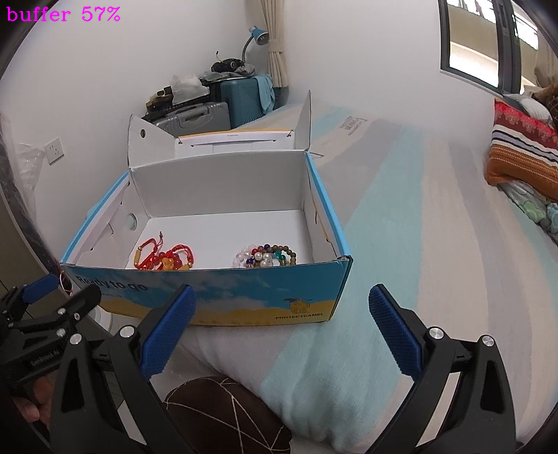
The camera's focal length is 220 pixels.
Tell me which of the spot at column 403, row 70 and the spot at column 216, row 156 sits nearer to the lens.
the spot at column 216, row 156

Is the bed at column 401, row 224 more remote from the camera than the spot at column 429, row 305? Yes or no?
yes

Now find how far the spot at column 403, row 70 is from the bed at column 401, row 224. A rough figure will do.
1.08 m

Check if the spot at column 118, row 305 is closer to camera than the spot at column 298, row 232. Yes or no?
yes

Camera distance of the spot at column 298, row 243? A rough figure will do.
0.34 m

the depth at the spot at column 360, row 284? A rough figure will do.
0.28 m

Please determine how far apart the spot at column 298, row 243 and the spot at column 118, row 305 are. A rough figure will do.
0.29 m

